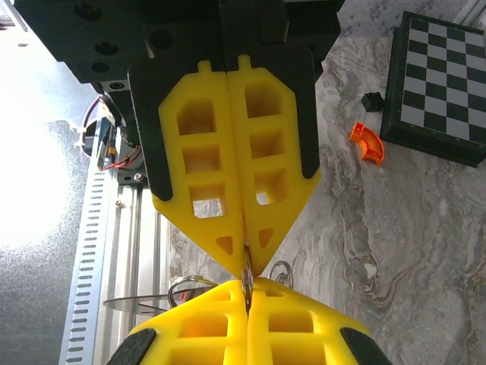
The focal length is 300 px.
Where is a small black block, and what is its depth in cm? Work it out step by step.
Position in the image: (373, 103)
Endpoints: (362, 103), (383, 101)
Span in the image = √((383 − 362)² + (103 − 101)²) = 21 px
Actual span ≈ 4.0 cm
Depth = focal length × actual span / span in the image = 300 × 4.0 / 21 = 57.1 cm
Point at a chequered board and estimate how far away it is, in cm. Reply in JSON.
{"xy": [444, 87], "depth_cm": 56.8}
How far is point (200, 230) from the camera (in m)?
0.086
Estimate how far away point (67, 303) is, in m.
0.389
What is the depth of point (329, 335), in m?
0.061
